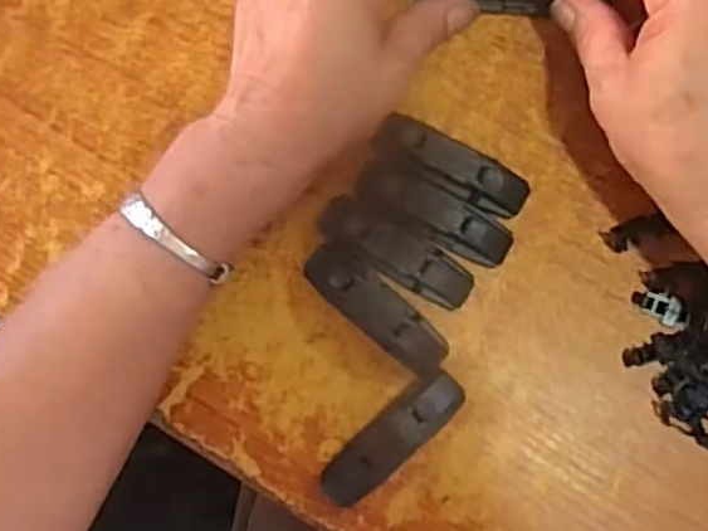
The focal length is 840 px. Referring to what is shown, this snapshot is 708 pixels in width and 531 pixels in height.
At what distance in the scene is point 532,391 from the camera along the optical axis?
0.373 m

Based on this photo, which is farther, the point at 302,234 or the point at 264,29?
the point at 302,234

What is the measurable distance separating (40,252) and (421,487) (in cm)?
20.7

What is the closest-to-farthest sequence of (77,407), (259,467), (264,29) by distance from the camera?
(77,407) < (264,29) < (259,467)

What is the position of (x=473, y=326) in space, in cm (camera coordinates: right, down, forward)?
(5.4, 2.7, 37.6)

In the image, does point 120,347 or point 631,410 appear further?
point 631,410

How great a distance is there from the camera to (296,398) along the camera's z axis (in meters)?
0.379

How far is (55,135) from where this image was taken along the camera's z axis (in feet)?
1.306

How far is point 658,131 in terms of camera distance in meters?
0.301

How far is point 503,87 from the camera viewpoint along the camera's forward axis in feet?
1.267

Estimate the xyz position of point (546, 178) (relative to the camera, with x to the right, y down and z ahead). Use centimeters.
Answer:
(8.8, -4.0, 37.9)

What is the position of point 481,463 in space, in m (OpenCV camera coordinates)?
(0.057, 0.088, 0.373)

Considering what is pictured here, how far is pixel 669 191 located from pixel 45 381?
0.239 m

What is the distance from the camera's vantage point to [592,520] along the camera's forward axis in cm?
36.6

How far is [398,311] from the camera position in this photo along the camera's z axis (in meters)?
0.362

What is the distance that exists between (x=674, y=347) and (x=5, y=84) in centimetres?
33.3

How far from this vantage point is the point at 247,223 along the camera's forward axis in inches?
13.24

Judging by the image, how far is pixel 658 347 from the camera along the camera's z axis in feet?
1.208

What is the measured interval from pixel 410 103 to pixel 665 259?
135 millimetres

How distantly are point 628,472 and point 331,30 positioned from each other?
22.8cm

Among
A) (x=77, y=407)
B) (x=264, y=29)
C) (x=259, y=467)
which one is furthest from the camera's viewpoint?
(x=259, y=467)

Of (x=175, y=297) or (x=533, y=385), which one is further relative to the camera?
(x=533, y=385)

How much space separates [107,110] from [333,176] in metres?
0.112
